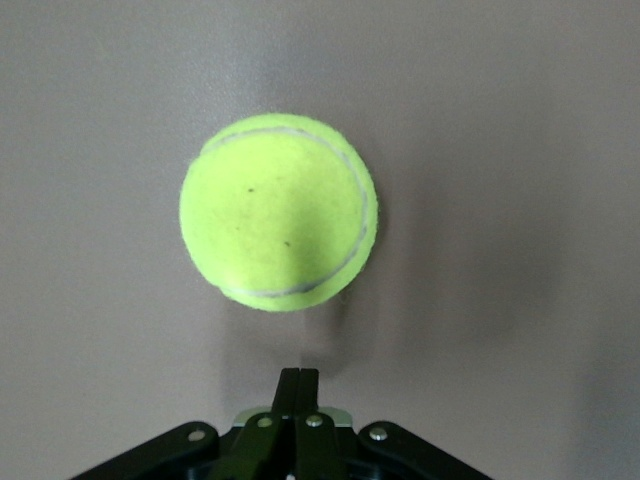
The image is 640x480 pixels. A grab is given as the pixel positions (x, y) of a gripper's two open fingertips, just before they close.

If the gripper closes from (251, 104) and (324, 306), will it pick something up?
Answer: Yes

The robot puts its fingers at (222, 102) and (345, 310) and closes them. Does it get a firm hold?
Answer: Yes

